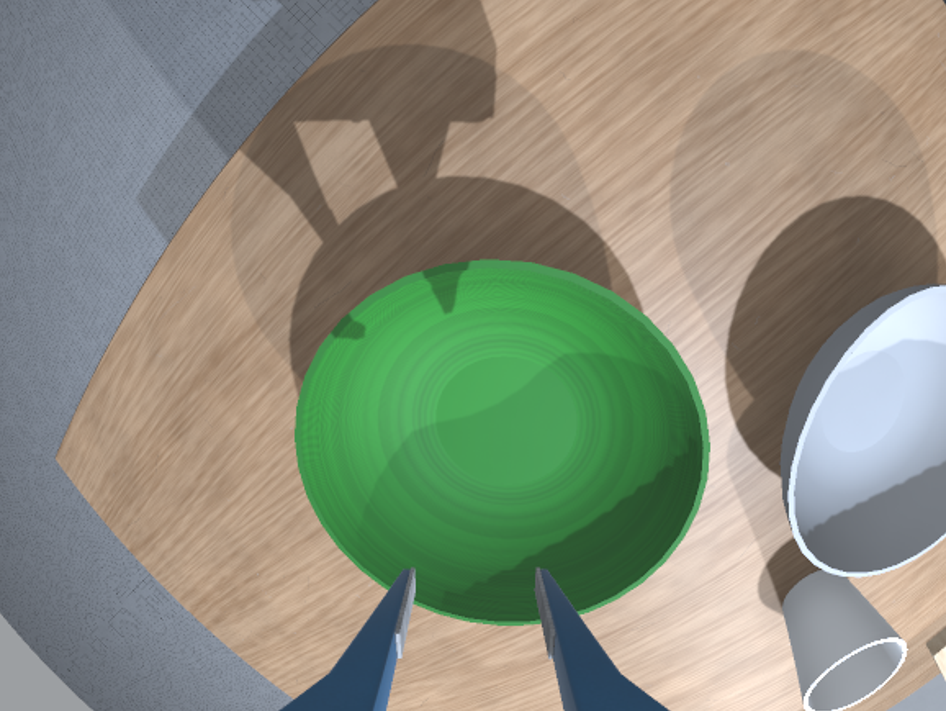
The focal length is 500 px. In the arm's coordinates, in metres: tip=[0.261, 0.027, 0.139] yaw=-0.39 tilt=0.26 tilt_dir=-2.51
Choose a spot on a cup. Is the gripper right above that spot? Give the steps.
Cup: at (833, 636)
Spot straight below the gripper: (509, 407)
Gap right in the picture ~ 0.199 m
Gap up in the picture ~ -0.115 m
Picture right, in the arm's axes = (cos(yaw), sin(yaw)) = (cos(-0.39), sin(-0.39)) = (0.925, -0.380)
Picture up, in the arm's axes = (-sin(yaw), cos(yaw)) = (0.380, 0.925)
Move = gap right * picture right + gap up * picture up = 0.199 * (0.925, -0.380) + (-0.115) * (0.380, 0.925) = (0.140, -0.182) m
Target = tip + move = (0.261, 0.027) + (0.140, -0.182) = (0.401, -0.155) m
Distance to move = sqrt(0.140**2 + (-0.182)**2) = 0.230 m
Lined up (within 0.02 m)? 0.230 >= 0.02, so no
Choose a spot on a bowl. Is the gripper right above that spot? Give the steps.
Bowl: at (501, 439)
Spot straight below the gripper: (509, 407)
Gap right in the picture ~ -0.004 m
Gap up in the picture ~ -0.018 m
Picture right, in the arm's axes = (cos(yaw), sin(yaw)) = (cos(-0.39), sin(-0.39)) = (0.925, -0.380)
Picture up, in the arm's axes = (-sin(yaw), cos(yaw)) = (0.380, 0.925)
Move = gap right * picture right + gap up * picture up = -0.004 * (0.925, -0.380) + (-0.018) * (0.380, 0.925) = (-0.011, -0.015) m
Target = tip + move = (0.261, 0.027) + (-0.011, -0.015) = (0.250, 0.012) m
Distance to move = sqrt((-0.011)**2 + (-0.015)**2) = 0.019 m
Lined up (within 0.02 m)? 0.019 < 0.02, so yes
